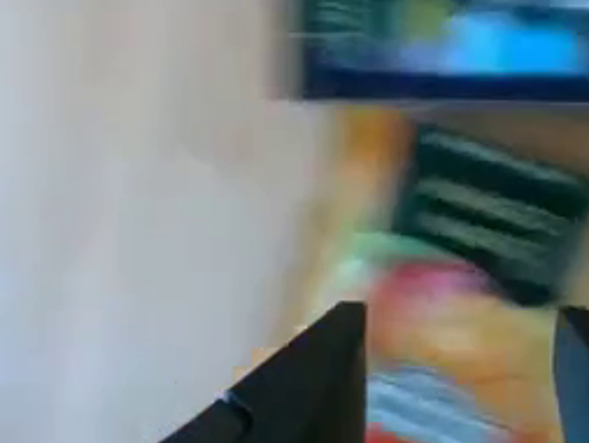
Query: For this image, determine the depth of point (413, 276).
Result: 15.2 cm.
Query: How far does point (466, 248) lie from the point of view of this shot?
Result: 14.6 cm.
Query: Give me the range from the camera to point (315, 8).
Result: 14.8 cm.
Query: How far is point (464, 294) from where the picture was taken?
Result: 14.8 cm.
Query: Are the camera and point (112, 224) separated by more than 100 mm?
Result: Yes.
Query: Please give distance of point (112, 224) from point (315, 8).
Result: 7.2 cm.
